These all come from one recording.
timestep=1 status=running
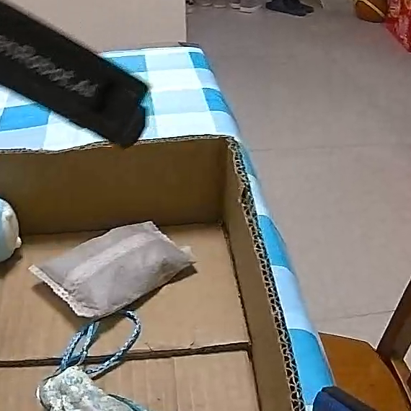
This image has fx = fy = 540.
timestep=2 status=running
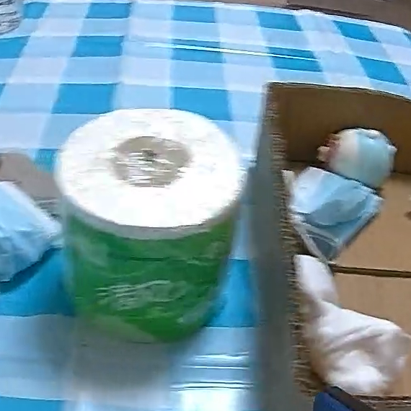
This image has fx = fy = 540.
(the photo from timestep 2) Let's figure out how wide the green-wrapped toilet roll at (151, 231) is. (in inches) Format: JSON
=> {"result_in": 3.4}
